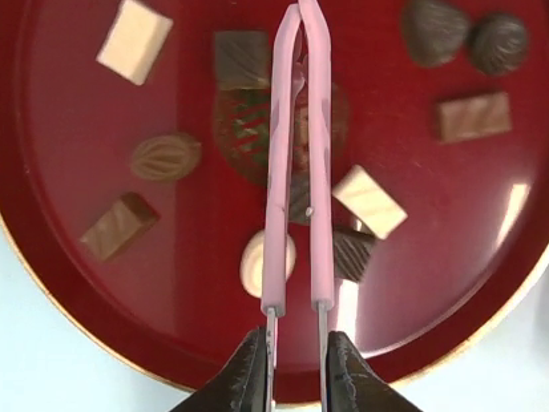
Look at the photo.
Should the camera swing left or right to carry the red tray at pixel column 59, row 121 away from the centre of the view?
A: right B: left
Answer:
A
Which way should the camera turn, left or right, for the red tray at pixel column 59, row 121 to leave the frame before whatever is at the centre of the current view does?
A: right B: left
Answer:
A
